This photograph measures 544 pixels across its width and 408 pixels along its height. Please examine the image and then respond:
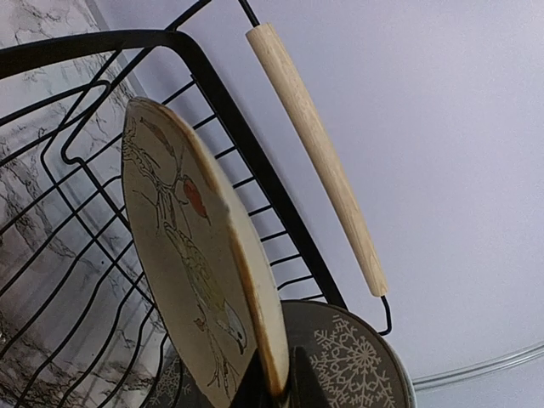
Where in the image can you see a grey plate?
[353,366]

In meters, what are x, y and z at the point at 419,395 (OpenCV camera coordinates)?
(0.392, 0.512, 0.612)

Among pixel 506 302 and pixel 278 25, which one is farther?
pixel 506 302

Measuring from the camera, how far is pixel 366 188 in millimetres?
372

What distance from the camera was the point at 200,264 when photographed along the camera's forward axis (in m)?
0.115

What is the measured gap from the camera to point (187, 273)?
13.1cm

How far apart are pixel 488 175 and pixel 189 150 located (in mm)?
402

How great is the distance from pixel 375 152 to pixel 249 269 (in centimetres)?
31.4

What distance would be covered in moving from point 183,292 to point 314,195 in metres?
0.271

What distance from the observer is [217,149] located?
0.368 meters

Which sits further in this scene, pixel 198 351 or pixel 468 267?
pixel 468 267

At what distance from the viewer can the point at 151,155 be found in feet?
0.409

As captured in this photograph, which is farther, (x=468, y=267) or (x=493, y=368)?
(x=493, y=368)

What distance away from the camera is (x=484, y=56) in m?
0.250

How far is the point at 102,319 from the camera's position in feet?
0.648

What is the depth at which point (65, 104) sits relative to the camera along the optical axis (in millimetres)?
213

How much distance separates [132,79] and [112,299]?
27.2 centimetres

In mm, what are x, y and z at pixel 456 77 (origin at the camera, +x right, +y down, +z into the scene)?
(214, -159, 274)
